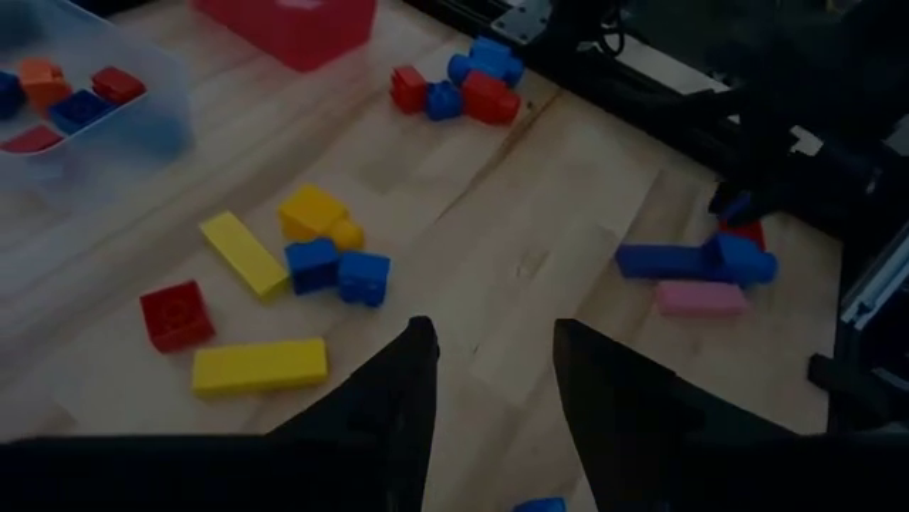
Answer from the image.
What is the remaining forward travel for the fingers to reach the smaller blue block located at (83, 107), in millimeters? 262 mm
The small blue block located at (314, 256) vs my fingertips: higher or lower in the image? higher
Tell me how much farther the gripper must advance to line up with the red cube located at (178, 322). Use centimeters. 14.5 cm
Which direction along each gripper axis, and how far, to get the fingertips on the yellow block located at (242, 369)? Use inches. 5.4 in to the left, 3.8 in down and 5.3 in forward
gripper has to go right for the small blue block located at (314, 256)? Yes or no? no
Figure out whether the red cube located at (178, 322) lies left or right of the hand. left
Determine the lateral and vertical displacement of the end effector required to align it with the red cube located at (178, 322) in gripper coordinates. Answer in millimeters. 176 mm to the left and 71 mm down
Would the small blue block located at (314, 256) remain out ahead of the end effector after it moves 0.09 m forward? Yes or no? yes
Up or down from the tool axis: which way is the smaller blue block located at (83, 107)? up
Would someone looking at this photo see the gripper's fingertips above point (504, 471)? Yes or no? yes
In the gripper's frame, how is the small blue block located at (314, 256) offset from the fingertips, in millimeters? 105 mm to the left, 46 mm down and 188 mm forward
